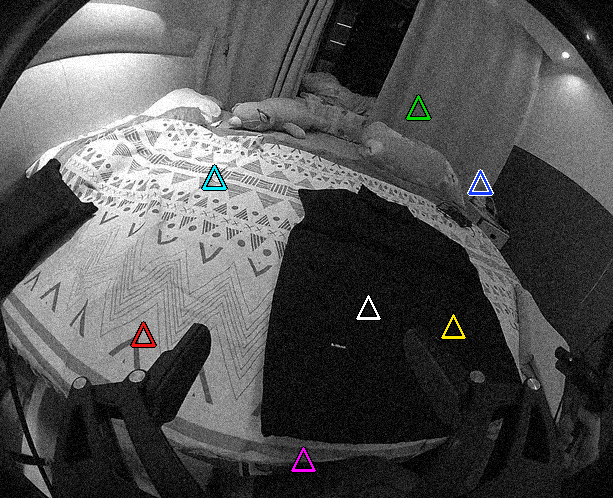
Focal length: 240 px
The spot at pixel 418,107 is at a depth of 120.4 cm.
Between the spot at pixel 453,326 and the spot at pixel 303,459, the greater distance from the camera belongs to the spot at pixel 453,326.
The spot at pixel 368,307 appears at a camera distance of 32.2 cm.
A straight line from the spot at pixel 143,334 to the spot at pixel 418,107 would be 175.9 cm long.
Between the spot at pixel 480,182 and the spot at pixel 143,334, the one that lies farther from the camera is the spot at pixel 480,182.
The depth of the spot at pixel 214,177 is 52.9 cm.
